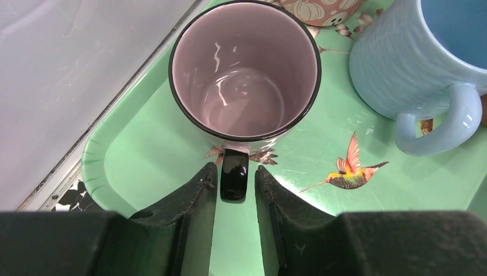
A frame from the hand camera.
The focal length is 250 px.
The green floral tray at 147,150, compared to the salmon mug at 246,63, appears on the left side in the image.
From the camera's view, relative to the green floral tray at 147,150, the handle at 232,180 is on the right.
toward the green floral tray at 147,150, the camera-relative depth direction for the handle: farther
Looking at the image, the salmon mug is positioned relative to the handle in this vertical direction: up.
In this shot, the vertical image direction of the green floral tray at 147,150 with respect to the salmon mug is down.
